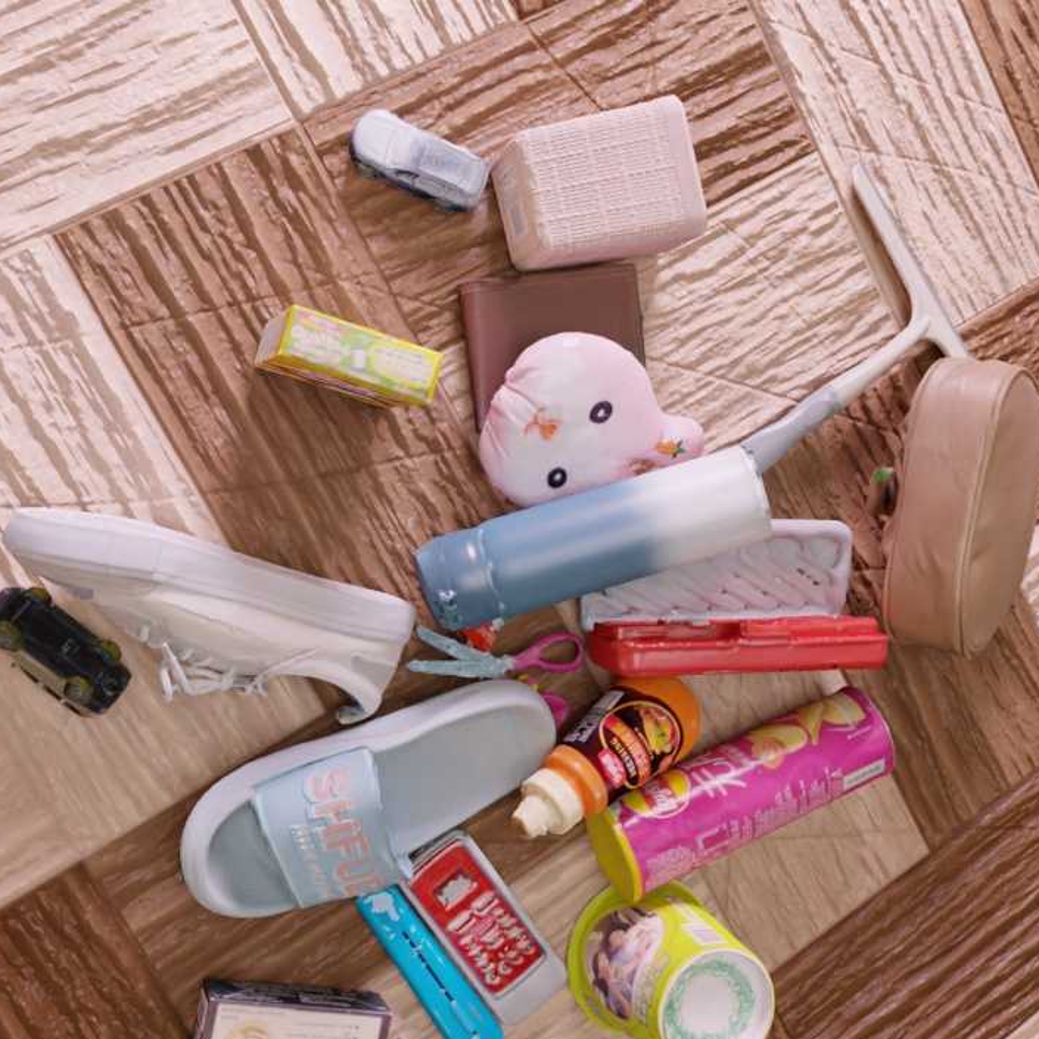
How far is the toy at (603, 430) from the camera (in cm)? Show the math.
Opposite edges: (491, 484), (698, 422)
Actual size across the view: about 14.0 cm
Size in pixels = sqrt((698 - 491)^2 + (484 - 422)^2) = 216 px
Focal length: about 1350 px
Depth = focal length * actual size / size in pixels = 1350 * 14.0 / 216 = 87.5 cm
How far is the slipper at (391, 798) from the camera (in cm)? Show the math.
Opposite edges: (180, 867), (557, 734)
Actual size across the view: about 24.4 cm
Size in pixels = sqrt((557 - 180)^2 + (867 - 734)^2) = 400 px
Depth = focal length * actual size / size in pixels = 1350 * 24.4 / 400 = 82.3 cm
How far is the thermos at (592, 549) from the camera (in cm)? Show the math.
Opposite edges: (423, 592), (765, 488)
Actual size across the view: about 22.3 cm
Size in pixels = sqrt((765 - 423)^2 + (592 - 488)^2) = 357 px
Depth = focal length * actual size / size in pixels = 1350 * 22.3 / 357 = 84.3 cm
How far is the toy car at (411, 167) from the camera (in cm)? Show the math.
Opposite edges: (352, 131), (483, 196)
Actual size across the view: about 9.3 cm
Size in pixels = sqrt((483 - 352)^2 + (196 - 131)^2) = 146 px
Depth = focal length * actual size / size in pixels = 1350 * 9.3 / 146 = 86.0 cm
